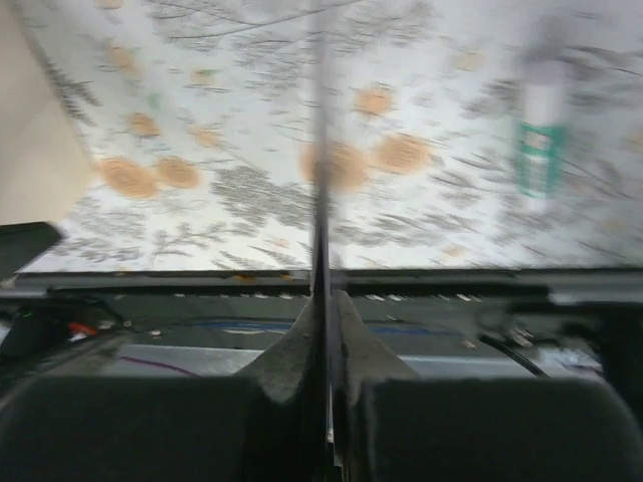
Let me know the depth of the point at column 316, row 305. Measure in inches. About 4.9 inches
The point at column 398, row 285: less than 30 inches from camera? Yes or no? Yes
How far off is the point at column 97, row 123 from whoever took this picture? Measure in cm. About 26.6 centimetres
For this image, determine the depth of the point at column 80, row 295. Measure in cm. About 47.6 centimetres
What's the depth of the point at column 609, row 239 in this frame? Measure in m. About 0.273 metres
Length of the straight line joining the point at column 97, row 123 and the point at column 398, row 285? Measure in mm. About 248 millimetres
